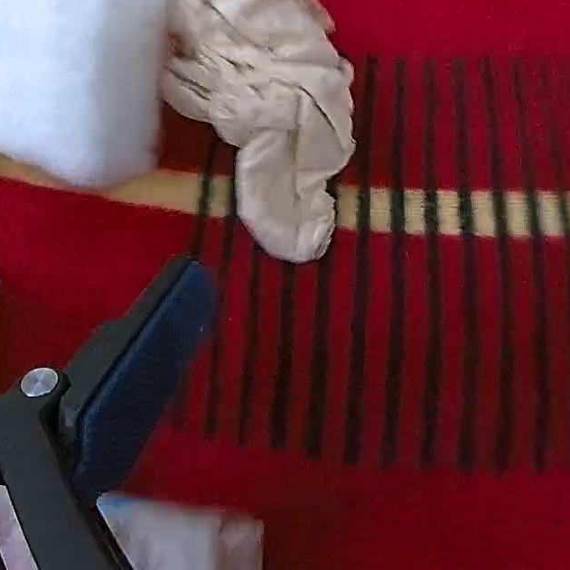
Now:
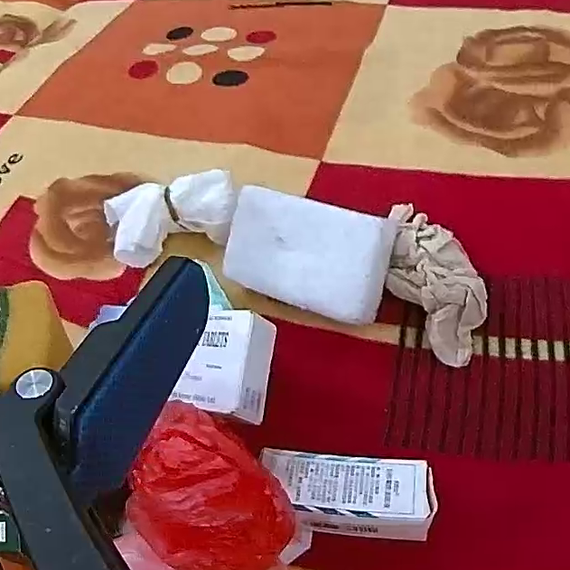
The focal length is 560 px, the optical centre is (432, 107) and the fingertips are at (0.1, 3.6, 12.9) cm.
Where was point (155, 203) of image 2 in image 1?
out of view
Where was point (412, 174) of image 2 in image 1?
out of view
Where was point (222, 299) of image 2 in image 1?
out of view
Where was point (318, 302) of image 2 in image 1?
[35, 146]
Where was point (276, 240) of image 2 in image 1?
out of view
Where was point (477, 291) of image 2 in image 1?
[325, 96]
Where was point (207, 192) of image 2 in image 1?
out of view
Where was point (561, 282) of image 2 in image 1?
[517, 68]
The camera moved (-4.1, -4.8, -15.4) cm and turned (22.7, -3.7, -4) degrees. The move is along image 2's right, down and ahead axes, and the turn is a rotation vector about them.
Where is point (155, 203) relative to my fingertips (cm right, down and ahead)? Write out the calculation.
In image 1: out of view, so can't triangulate
Estimated depth ≈ 30.5 cm
Right of the camera ≈ -16.7 cm
Down from the camera ≈ 5.8 cm
From the fingertips = (right, down, depth) - fingertips = (-16.7, 5.8, 30.5) - (0.1, 3.6, 12.9) = (-16.8, 2.2, 17.6) cm
Between the fingers? no
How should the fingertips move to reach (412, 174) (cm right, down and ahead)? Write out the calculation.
In image 1: out of view, so can't triangulate
Estimated depth ≈ 38.6 cm
Right of the camera = (x - centre x) * depth / focal length = (412 - 432) * 38.6 / 560 = -1.4 cm
Down from the camera = (y - centre y) * depth / focal length = (174 - 107) * 38.6 / 560 = 4.6 cm
From the fingertips = (right, down, depth) - fingertips = (-1.4, 4.6, 38.6) - (0.1, 3.6, 12.9) = (-1.5, 1.0, 25.7) cm
Between the fingers? no
